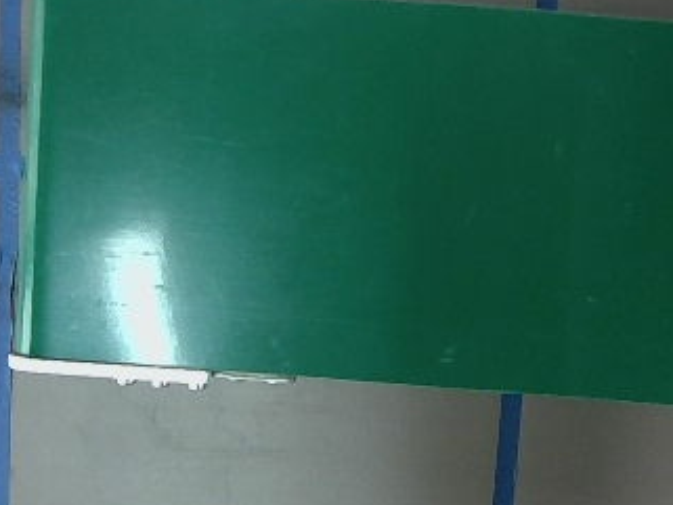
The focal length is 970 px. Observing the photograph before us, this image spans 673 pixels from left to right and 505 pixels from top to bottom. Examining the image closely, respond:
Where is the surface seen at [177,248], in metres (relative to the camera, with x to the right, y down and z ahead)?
(-0.063, -0.002, 0.382)

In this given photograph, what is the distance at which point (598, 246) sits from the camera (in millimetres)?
380

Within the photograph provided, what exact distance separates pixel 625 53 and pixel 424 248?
0.108 metres

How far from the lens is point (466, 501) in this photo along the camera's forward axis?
458mm

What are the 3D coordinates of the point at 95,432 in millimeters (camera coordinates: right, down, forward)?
(-114, 86, 459)

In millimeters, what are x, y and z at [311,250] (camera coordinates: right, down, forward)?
(-10, -1, 382)

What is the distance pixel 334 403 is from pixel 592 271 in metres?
0.142

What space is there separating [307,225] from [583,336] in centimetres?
11.8

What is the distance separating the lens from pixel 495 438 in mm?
456

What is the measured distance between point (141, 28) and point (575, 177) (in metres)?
0.177

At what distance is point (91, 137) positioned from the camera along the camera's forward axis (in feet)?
1.247

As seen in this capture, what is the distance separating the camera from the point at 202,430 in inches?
18.04

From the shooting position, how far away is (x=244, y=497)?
460 mm

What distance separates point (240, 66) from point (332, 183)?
57 mm

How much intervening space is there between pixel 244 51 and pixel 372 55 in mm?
49

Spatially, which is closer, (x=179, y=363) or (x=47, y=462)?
(x=179, y=363)

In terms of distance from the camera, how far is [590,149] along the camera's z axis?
1.239ft

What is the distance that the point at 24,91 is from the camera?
44.8 cm

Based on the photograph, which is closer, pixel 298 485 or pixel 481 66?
pixel 481 66

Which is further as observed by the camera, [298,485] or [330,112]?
[298,485]

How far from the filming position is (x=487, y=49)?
14.79 inches
